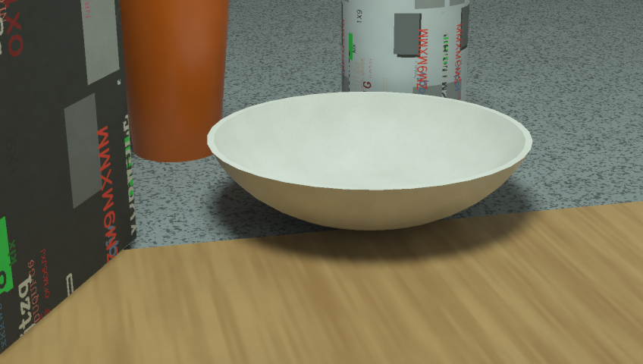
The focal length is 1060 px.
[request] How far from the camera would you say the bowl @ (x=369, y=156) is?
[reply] ~52.7 cm
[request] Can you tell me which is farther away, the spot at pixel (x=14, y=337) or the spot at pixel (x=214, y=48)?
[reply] the spot at pixel (x=214, y=48)
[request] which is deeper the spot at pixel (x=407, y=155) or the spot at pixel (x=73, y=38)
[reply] the spot at pixel (x=407, y=155)
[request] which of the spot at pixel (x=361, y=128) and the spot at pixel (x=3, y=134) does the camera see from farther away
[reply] the spot at pixel (x=361, y=128)
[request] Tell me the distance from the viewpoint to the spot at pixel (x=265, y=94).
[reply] ~67.6 cm
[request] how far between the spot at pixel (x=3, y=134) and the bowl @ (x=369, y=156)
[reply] ~22.3 cm
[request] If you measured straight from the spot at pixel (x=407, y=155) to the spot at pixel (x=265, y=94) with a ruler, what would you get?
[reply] ~17.6 cm
